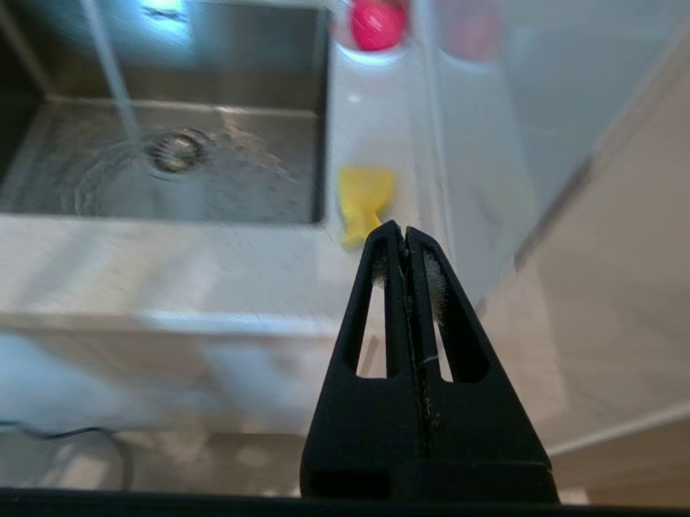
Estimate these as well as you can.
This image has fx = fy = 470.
For the drain at [175, 151], the width is 10.1 cm.
Along the camera's viewing axis, the drain at [175, 151] is 79.4 cm out.
